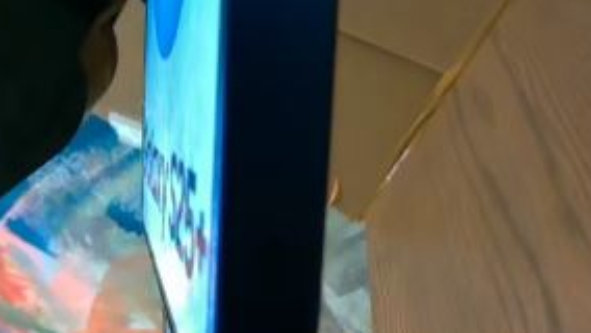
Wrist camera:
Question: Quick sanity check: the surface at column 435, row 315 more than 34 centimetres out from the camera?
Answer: Yes

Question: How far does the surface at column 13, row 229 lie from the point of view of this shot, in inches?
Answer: 36.5

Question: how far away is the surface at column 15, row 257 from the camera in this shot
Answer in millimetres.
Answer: 960

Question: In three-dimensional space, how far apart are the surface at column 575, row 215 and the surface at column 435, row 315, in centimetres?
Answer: 16.1

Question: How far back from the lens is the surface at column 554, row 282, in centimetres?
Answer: 46.5

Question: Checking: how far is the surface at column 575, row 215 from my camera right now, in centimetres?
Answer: 47.5

